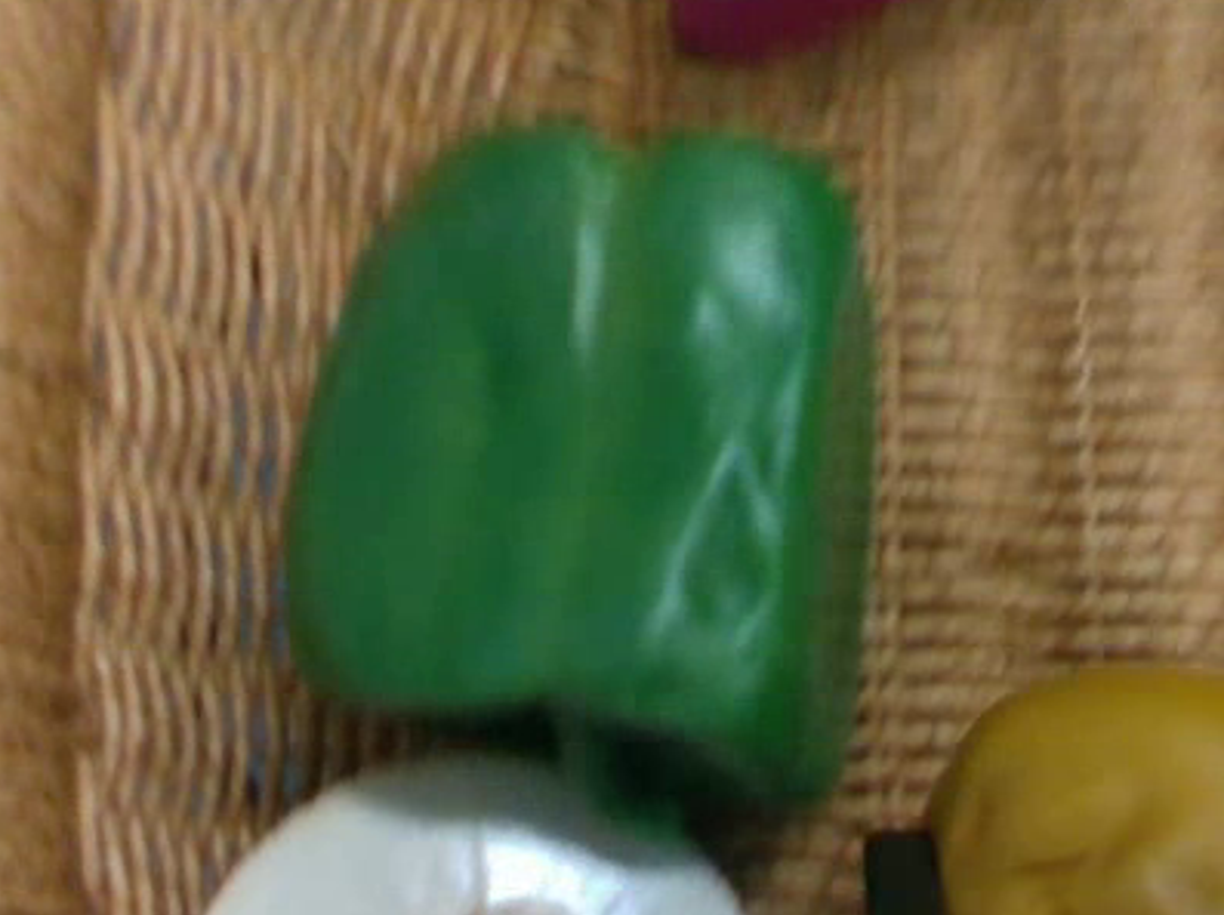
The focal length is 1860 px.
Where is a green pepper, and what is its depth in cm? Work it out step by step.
Location: (581, 485)
Endpoints: (562, 728), (607, 144)
Size in pixels = sqrt((607 - 562)^2 + (728 - 144)^2) = 586 px
Physical size: about 6.9 cm
Distance = focal length * physical size / size in pixels = 1860 * 6.9 / 586 = 21.9 cm
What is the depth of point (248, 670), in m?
0.252
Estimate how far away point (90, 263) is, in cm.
24.0
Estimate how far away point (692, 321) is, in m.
0.212
